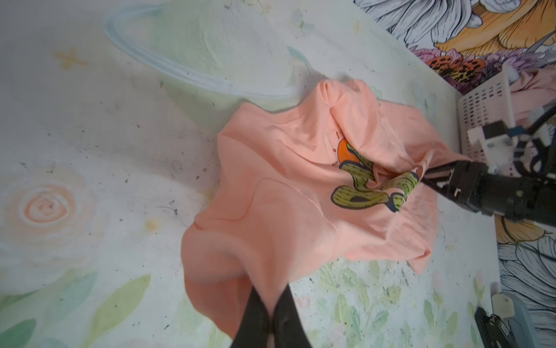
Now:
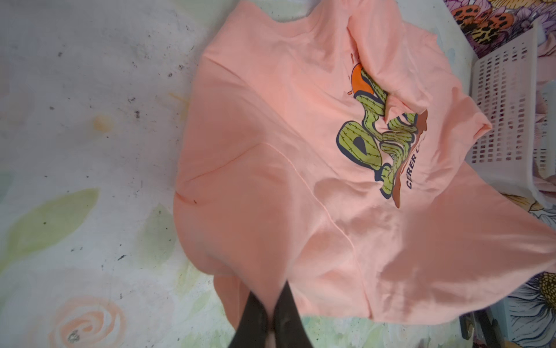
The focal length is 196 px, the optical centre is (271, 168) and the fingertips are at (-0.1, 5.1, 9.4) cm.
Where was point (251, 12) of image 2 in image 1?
[250, 109]
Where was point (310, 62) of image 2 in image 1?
[297, 143]
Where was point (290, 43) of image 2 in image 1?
[281, 128]
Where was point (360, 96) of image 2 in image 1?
[347, 165]
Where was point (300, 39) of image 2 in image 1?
[290, 125]
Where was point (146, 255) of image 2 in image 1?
[184, 323]
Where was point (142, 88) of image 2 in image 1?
[179, 192]
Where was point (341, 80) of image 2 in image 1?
[325, 155]
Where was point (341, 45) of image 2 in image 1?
[324, 129]
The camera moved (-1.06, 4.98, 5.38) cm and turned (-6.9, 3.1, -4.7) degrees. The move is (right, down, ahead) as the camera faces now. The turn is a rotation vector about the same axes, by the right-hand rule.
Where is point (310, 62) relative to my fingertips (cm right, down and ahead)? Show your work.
Same point in image 1: (297, 143)
Lens distortion: small, but non-square pixels can throw off triangulation
Depth ≈ 22.1 cm
Right of the camera ≈ 4.5 cm
Down from the camera ≈ -11.1 cm
Offset = (right, down, depth) − fingertips = (4.5, -11.1, 22.1) − (-0.1, 5.1, 9.4) = (4.6, -16.2, 12.7) cm
Between the fingers? no
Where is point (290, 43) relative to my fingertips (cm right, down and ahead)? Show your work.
Same point in image 1: (281, 128)
Lens distortion: small, but non-square pixels can throw off triangulation
Depth ≈ 21.2 cm
Right of the camera ≈ 2.0 cm
Down from the camera ≈ -12.7 cm
Offset = (right, down, depth) − fingertips = (2.0, -12.7, 21.2) − (-0.1, 5.1, 9.4) = (2.1, -17.8, 11.8) cm
Between the fingers? no
